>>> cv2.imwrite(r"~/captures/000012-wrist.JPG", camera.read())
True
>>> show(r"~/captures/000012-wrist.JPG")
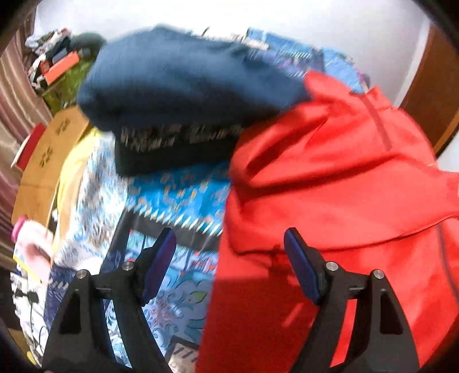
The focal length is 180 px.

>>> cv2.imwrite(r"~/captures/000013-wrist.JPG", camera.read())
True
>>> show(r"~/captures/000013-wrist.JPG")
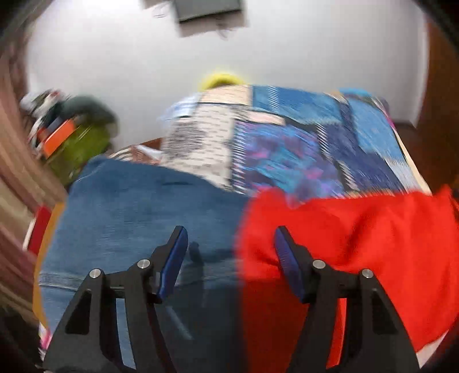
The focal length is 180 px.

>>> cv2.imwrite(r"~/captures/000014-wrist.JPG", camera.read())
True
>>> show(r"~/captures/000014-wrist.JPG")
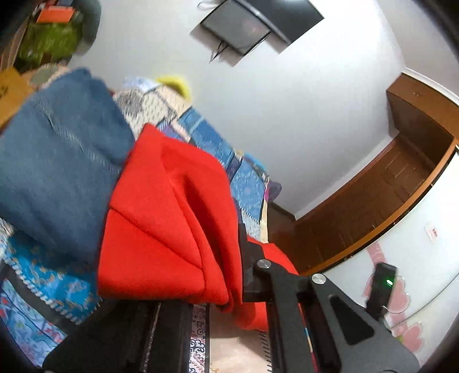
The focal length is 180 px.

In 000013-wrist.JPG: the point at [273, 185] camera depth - 259 millimetres.
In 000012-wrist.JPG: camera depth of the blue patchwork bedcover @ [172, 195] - 231 millimetres.
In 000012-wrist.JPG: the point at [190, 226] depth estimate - 214 millimetres.
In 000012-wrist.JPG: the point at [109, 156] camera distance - 234 millimetres.
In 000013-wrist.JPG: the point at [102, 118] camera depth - 910 millimetres.
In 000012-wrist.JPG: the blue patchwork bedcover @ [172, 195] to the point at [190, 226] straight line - 51 millimetres.
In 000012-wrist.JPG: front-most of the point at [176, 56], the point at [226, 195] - The point at [176, 56].
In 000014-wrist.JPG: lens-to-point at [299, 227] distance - 2157 millimetres.
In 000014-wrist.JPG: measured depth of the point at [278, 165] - 1656 millimetres.
